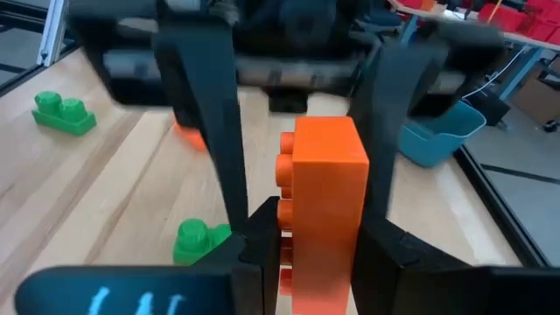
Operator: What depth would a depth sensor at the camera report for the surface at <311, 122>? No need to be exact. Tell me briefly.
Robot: The surface at <311, 122> sits about 4 inches away.
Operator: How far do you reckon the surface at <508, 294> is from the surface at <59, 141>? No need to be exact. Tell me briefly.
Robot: Approximately 17 inches.
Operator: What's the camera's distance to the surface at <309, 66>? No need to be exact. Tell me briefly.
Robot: Maybe 5 inches.
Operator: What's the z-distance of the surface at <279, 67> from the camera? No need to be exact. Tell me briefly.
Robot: Estimated at 5 inches.
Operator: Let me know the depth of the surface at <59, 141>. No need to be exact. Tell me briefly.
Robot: 14 inches.
